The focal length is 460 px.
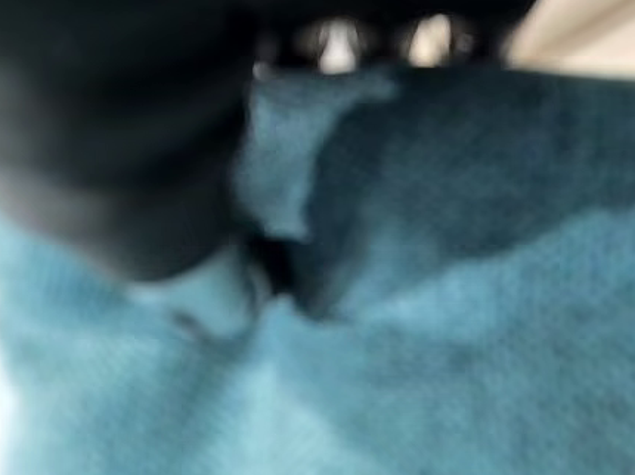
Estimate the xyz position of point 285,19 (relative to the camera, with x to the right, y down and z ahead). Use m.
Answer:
(-0.005, -0.036, 0.079)

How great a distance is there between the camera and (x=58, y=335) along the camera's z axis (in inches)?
3.95

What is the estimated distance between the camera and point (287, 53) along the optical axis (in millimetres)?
92

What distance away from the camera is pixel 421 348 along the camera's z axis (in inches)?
3.31

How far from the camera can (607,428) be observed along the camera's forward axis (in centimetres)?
7.2

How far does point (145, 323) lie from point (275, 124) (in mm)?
48

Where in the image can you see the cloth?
[489, 310]

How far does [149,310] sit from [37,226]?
3.3 cm

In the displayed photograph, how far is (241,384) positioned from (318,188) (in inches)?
1.71

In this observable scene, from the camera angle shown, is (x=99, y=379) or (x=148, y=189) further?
(x=99, y=379)

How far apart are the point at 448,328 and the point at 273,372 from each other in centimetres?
3.7

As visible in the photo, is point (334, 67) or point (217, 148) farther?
point (334, 67)

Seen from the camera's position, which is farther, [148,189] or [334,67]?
[334,67]

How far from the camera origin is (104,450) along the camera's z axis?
9.7cm

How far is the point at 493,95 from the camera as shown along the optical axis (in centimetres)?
7.9

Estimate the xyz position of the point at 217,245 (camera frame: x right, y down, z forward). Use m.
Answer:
(-0.017, 0.001, 0.079)

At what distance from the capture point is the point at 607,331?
0.07m

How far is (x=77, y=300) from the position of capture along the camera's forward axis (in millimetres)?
97
